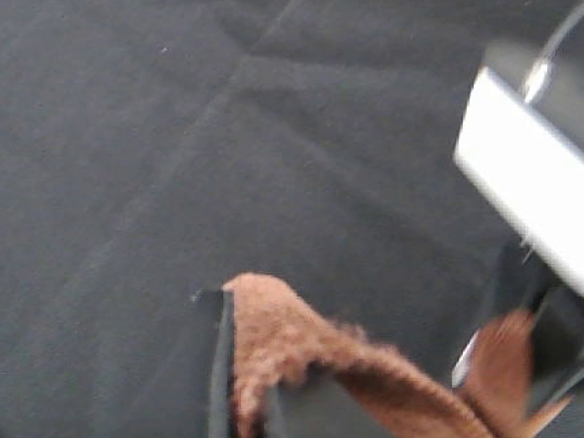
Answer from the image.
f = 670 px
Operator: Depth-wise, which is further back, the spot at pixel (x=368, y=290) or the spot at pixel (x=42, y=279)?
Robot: the spot at pixel (x=42, y=279)
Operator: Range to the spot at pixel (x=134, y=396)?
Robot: about 58.4cm
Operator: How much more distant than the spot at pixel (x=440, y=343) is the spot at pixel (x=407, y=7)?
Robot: about 10.4cm
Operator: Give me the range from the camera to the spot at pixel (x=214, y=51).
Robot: about 68.0cm
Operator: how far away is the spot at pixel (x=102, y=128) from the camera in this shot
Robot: about 69.1cm
